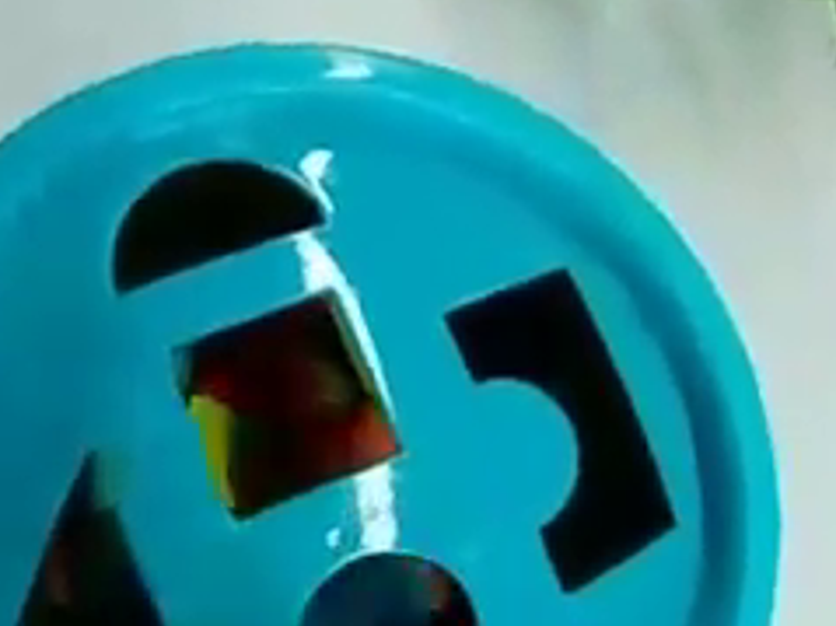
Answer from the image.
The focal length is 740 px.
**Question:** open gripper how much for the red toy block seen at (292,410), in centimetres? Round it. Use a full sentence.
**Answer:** A gripper closing on the red toy block seen at (292,410) needs an opening of about 3 cm.

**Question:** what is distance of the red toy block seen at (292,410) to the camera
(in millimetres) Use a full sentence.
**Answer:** From the lens, the red toy block seen at (292,410) is about 135 mm away.

